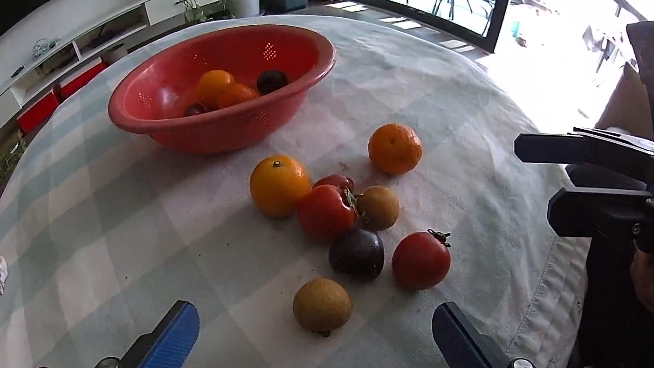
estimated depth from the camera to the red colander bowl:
17.9 centimeters.
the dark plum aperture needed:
2.9 centimeters.
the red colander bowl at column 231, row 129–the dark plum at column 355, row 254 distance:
11.4 centimeters.
